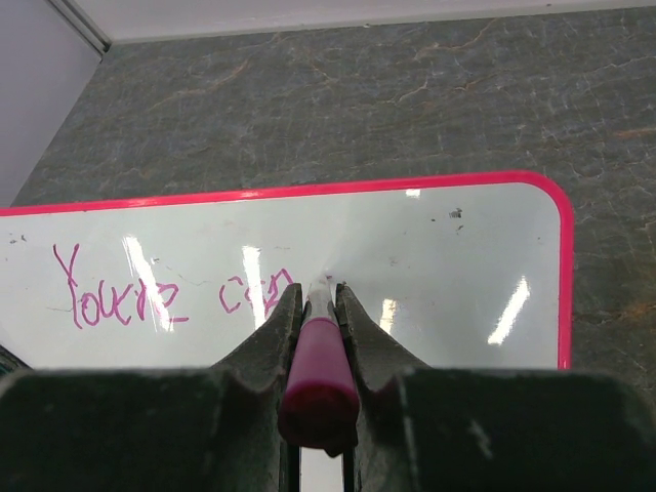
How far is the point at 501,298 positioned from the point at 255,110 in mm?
440

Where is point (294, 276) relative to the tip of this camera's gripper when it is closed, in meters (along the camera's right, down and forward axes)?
(-0.016, -0.001, 0.082)

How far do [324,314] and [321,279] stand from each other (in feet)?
0.35

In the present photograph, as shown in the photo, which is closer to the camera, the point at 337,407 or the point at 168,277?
the point at 337,407

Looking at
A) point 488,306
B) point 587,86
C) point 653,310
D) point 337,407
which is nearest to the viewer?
point 337,407

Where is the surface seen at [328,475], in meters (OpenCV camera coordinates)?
(0.001, 0.140, 0.245)

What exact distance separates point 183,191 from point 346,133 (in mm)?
224

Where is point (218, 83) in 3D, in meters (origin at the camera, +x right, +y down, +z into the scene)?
(-0.160, -0.242, 0.591)

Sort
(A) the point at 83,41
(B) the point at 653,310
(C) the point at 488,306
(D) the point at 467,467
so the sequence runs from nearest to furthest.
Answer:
1. (D) the point at 467,467
2. (C) the point at 488,306
3. (B) the point at 653,310
4. (A) the point at 83,41

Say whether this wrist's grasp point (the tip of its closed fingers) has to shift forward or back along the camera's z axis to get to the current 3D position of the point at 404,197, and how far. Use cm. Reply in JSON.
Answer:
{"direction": "forward", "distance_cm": 5.8}

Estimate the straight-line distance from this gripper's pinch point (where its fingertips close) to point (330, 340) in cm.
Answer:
5.4

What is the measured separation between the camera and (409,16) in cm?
52.1

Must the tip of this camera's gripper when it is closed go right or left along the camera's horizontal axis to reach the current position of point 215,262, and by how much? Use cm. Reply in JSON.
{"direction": "left", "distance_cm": 6.5}

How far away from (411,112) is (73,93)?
0.68 metres

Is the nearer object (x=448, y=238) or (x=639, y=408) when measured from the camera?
(x=639, y=408)

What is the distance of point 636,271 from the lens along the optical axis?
0.32 meters

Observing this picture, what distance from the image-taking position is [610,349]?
30.0 cm

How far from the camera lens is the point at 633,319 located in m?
0.30

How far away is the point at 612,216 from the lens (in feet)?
1.11

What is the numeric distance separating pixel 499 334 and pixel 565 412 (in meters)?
0.19

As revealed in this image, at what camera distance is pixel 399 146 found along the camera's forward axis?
442 mm

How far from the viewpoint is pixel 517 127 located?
405mm

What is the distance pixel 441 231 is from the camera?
0.673 feet

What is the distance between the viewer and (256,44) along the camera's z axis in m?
0.60

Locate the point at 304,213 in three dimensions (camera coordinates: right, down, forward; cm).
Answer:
(-1.2, -1.8, 22.3)

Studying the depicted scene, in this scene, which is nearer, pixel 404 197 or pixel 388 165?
pixel 404 197

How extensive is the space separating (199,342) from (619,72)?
1.514 feet
